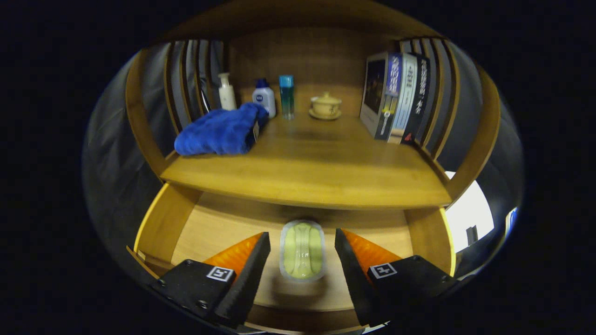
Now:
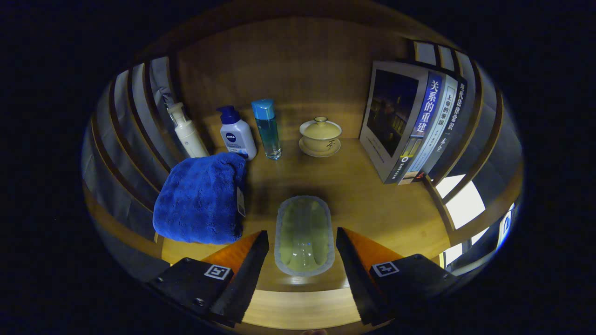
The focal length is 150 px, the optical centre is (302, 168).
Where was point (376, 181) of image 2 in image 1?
[368, 138]
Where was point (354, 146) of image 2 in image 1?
[355, 121]
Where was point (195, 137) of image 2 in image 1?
[232, 97]
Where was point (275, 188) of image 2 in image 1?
[285, 130]
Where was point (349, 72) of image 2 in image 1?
[351, 65]
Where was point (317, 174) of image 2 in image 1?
[319, 126]
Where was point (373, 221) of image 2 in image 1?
[359, 152]
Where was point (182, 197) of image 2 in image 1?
[214, 120]
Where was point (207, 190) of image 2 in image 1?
[236, 117]
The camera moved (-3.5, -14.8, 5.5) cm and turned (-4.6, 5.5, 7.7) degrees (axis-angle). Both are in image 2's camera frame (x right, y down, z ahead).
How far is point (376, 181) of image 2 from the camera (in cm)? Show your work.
Same point in image 1: (368, 138)
Lens distortion: too large to triangulate
Estimated depth ≈ 24.0 cm
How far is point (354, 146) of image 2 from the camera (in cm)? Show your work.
Same point in image 1: (355, 121)
Lens distortion: too large to triangulate
Estimated depth ≈ 31.6 cm
